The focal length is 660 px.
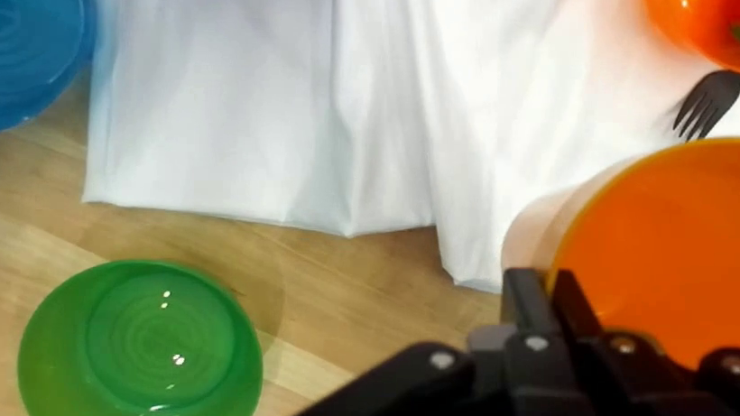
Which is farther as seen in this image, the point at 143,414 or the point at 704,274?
the point at 143,414

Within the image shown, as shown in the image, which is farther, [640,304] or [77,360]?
[77,360]

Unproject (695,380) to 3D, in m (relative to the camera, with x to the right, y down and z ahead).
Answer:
(0.059, 0.031, 0.115)

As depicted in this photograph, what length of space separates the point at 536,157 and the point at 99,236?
0.824 feet

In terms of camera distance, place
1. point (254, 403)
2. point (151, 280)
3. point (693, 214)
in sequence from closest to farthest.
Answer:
point (693, 214)
point (254, 403)
point (151, 280)

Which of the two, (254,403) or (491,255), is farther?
(491,255)

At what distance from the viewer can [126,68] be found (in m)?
0.362

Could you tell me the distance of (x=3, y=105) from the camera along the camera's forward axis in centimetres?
35.6

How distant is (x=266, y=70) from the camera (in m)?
0.371

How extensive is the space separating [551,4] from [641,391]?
0.304 m

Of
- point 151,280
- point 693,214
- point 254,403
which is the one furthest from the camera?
point 151,280

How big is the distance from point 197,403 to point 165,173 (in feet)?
0.448

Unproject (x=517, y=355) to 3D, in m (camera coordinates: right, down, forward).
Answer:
(0.027, 0.027, 0.119)

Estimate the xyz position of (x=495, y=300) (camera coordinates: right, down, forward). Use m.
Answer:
(0.078, 0.057, 0.400)

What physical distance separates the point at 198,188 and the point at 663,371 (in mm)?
300

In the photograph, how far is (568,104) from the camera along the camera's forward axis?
14.93 inches

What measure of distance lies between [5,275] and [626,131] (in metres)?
0.361

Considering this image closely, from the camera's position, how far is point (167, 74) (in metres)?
0.365

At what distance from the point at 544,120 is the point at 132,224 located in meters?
0.241

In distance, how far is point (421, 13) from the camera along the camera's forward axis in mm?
363

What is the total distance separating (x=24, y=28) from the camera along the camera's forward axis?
0.361 meters

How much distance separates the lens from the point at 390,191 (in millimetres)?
363

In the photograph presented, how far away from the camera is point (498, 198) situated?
1.263 feet
